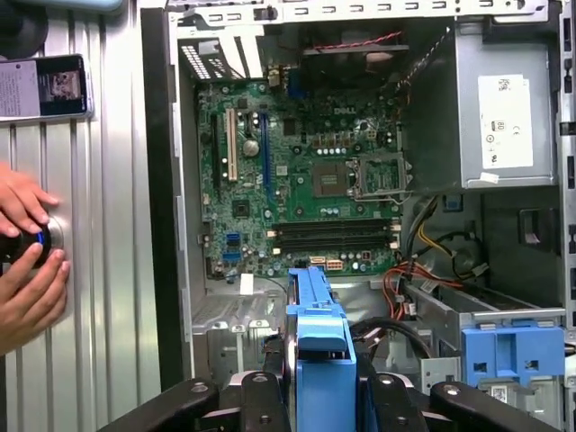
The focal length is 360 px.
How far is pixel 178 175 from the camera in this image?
0.29 meters

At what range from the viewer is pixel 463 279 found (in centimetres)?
43.3

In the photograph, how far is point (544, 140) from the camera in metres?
0.29

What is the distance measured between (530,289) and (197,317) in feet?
1.07

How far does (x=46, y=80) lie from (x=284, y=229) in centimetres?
35.3

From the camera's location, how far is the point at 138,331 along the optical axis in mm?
458

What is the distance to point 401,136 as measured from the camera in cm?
43.6

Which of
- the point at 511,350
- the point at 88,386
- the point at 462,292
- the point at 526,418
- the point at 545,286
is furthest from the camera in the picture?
the point at 88,386

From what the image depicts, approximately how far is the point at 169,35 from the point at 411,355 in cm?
39.9

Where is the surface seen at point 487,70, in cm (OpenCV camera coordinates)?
(16.8, -12.6, 29.6)

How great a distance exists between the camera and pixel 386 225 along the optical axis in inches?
16.92

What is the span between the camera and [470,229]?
44.6cm

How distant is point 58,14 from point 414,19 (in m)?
0.44

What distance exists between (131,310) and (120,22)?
0.37m

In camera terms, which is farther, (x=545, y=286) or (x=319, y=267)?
(x=319, y=267)

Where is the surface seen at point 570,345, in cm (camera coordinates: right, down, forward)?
(23.2, 10.2, 28.9)

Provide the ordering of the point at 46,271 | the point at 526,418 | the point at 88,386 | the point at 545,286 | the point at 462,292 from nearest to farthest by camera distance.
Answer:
1. the point at 526,418
2. the point at 545,286
3. the point at 462,292
4. the point at 46,271
5. the point at 88,386

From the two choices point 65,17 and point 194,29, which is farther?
point 65,17

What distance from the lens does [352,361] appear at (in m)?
0.12

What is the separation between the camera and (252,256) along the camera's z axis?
438mm

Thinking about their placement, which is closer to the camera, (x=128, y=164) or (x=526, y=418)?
(x=526, y=418)

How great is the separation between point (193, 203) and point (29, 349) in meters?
0.30

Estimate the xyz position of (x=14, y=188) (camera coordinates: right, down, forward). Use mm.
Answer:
(-322, -38, 416)
